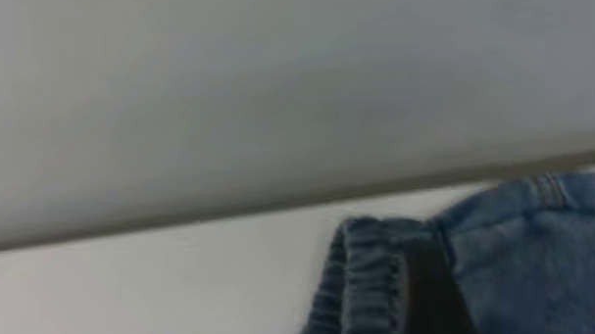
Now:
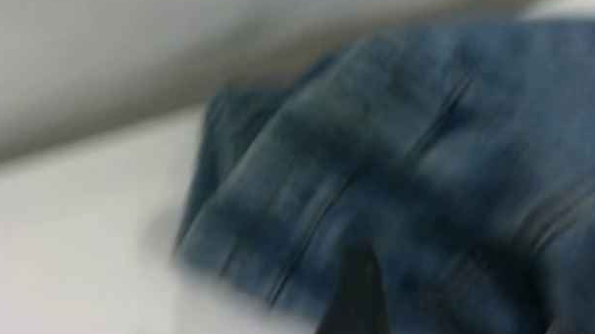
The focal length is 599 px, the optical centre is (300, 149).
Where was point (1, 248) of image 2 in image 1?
[116, 323]
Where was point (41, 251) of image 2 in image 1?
[151, 332]
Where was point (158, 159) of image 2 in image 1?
[274, 261]
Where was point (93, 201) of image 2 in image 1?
[208, 292]
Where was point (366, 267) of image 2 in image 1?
on the gripper
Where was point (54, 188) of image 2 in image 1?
[175, 275]
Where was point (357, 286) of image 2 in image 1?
on the gripper
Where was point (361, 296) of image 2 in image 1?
on the gripper
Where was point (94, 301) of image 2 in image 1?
out of view
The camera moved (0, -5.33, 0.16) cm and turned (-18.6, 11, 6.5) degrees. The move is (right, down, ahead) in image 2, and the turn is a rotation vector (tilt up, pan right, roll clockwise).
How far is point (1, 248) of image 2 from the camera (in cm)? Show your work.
Match in image 1: (116, 323)
Lens distortion: small
Without the rotation = (116, 323) rotated by (18.6, -11, -6.5) degrees = (3, 156)
Shift in y = 156 − 248 = -92 px
Pixels from centre = 156 − 149 = 7 px
Depth = (focal length × move down − pixels from centre × move ahead) / shift = (599 × (-5.33) − 7 × 0.16) / (-92) = (-3192.67 − 1.12) / (-92) = -3193.79 / (-92) = 34.7 cm
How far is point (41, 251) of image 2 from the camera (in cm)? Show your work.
Match in image 1: (151, 332)
Lens distortion: small
Without the rotation = (151, 332) rotated by (18.6, -11, -6.5) degrees = (43, 159)
Shift in y = 159 − 251 = -92 px
Pixels from centre = 159 − 149 = 10 px
Depth = (focal length × move down − pixels from centre × move ahead) / shift = (599 × (-5.33) − 10 × 0.16) / (-92) = (-3192.67 − 1.6) / (-92) = -3194.27 / (-92) = 34.7 cm
